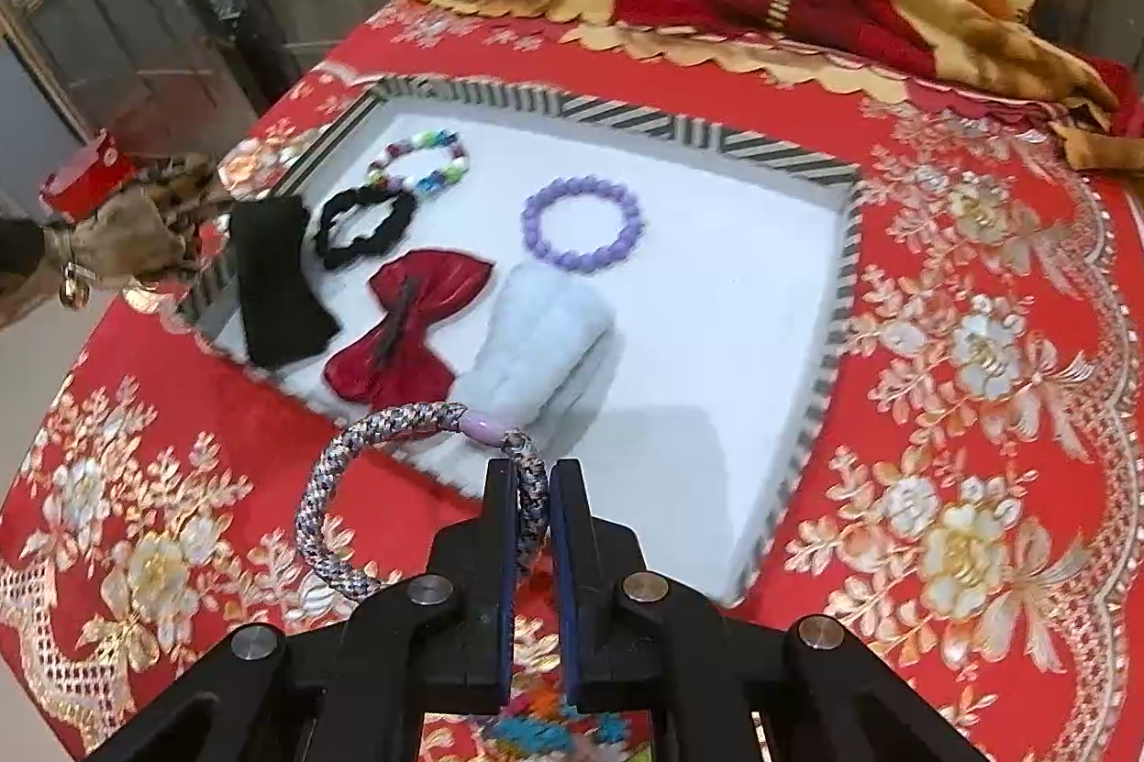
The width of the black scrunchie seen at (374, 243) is seven centimetres.
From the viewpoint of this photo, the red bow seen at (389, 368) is twenty-six centimetres away.
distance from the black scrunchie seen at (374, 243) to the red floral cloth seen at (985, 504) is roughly thirty-five centimetres
